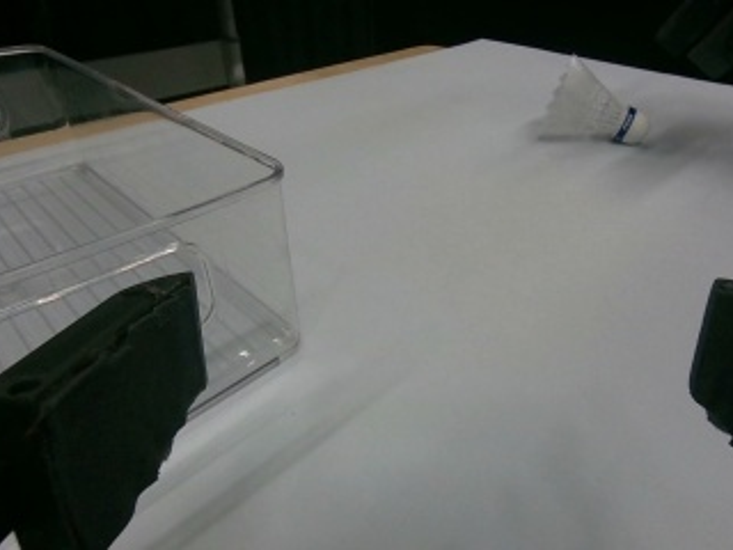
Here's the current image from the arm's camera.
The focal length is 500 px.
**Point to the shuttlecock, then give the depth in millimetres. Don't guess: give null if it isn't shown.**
(589, 108), 361 millimeters

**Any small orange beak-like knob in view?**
no

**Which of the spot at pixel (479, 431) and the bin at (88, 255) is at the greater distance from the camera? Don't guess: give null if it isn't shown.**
spot at pixel (479, 431)

